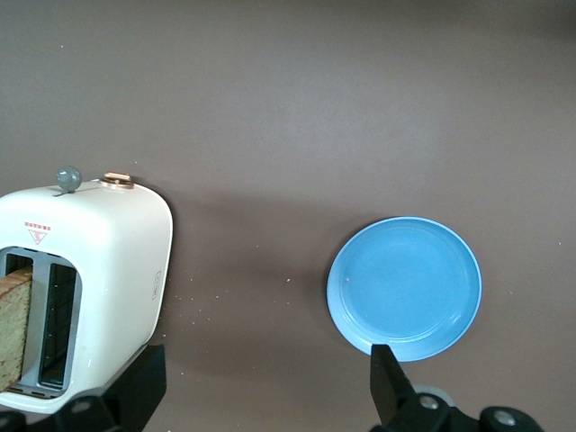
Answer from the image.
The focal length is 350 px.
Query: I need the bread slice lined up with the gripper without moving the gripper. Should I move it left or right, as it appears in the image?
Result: right
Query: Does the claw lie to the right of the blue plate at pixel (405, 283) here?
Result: no
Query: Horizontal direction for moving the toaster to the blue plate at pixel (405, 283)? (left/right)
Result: right
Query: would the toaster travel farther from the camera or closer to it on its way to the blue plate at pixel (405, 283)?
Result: farther
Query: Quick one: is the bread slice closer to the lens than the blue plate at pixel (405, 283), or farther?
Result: closer
